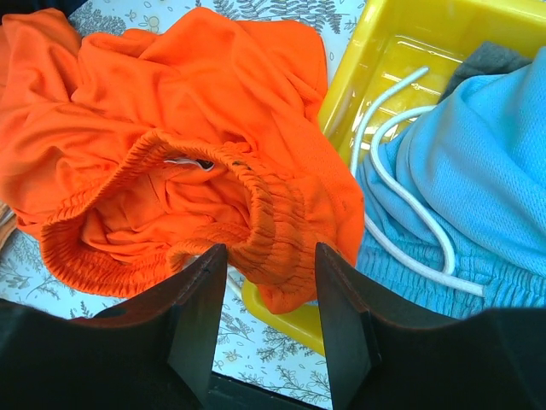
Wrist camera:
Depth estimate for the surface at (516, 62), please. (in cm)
Around 20.7 cm.
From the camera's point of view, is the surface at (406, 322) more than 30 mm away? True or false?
True.
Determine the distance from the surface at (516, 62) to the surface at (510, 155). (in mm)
Around 77 mm.
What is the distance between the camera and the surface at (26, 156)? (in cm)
Around 27.8 cm.
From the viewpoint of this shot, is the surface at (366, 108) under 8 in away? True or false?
False.
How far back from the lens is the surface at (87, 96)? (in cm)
Around 27.9 cm.
